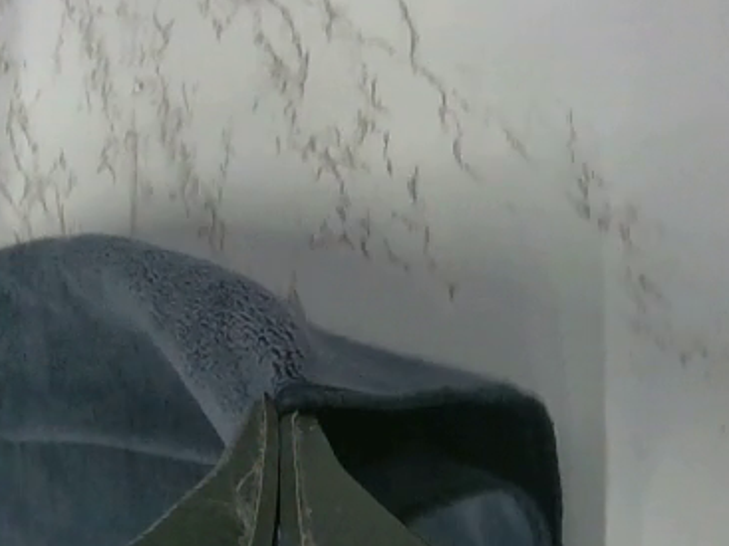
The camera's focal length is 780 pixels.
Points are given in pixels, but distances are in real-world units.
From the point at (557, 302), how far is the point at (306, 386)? 8.3 centimetres
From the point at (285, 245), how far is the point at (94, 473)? 11.5 centimetres
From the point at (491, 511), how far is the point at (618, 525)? 3.1 centimetres
